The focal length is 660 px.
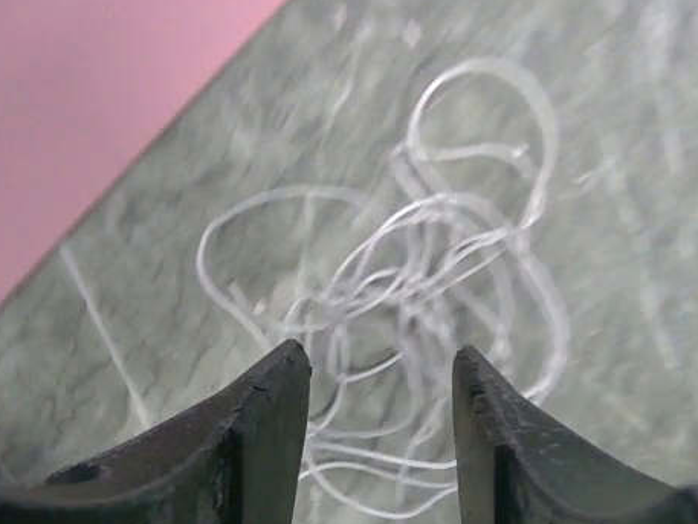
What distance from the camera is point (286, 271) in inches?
9.44

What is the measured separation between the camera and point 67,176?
0.216 meters

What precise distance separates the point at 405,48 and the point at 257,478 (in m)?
0.215

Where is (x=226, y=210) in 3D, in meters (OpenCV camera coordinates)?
(-0.042, -0.018, 0.235)

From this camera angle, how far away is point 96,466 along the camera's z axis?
82 mm

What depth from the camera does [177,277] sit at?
0.740 feet

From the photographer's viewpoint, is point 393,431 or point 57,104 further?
point 393,431

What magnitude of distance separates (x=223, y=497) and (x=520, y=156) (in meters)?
0.237

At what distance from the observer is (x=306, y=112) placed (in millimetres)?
251

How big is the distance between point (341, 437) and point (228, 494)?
6.37 inches

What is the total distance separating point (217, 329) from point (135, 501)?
16.7 centimetres

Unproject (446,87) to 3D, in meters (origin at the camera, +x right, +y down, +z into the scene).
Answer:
(0.042, -0.073, 0.276)

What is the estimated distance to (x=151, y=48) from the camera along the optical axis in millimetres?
232

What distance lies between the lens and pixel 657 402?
296 millimetres

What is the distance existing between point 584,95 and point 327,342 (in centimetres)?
17.3

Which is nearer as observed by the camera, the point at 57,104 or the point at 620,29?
the point at 57,104

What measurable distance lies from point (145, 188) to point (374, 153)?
8.6cm

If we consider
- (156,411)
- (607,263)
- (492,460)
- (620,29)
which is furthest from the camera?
(620,29)

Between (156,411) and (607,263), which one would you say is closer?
(156,411)

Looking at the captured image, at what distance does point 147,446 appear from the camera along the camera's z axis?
9.0 centimetres

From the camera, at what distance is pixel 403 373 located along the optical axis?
251 mm

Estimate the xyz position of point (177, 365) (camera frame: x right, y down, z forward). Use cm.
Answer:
(-5.6, 3.4, 22.1)

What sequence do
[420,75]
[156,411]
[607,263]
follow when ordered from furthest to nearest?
1. [607,263]
2. [420,75]
3. [156,411]
